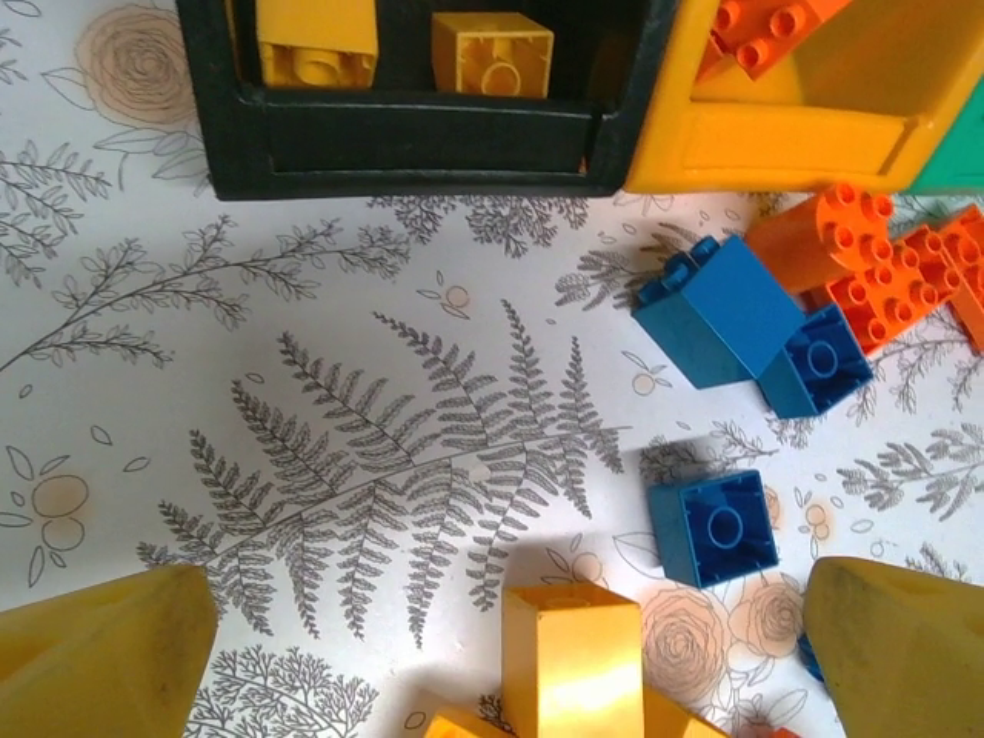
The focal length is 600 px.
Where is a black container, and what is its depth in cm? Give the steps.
Location: (397, 137)
Edge pixels: (197, 99), (649, 99)
Apparent size = 649 − 197 = 452 px
True size ≈ 11.8 cm
Distance from the camera = focal length × true size ÷ apparent size = 600 × 11.8 ÷ 452 = 15.7 cm
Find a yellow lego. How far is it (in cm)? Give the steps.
Location: (497, 54)
Edge pixels: (432, 55), (551, 55)
Apparent size = 551 − 432 = 119 px
True size ≈ 3.9 cm
Distance from the camera = focal length × true size ÷ apparent size = 600 × 3.9 ÷ 119 = 19.7 cm
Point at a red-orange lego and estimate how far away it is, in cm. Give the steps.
Location: (832, 237)
Edge pixels: (809, 200), (843, 276)
Apparent size = √((843 − 809)² + (276 − 200)²) = 83 px
True size ≈ 2.9 cm
Distance from the camera = focal length × true size ÷ apparent size = 600 × 2.9 ÷ 83 = 21.0 cm
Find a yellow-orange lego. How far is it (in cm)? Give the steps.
Location: (315, 42)
Edge pixels: (259, 43), (377, 43)
Apparent size = 377 − 259 = 118 px
True size ≈ 3.1 cm
Distance from the camera = focal length × true size ÷ apparent size = 600 × 3.1 ÷ 118 = 15.8 cm
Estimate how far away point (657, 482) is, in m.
0.211
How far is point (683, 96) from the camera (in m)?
0.172
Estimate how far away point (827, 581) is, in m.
0.087
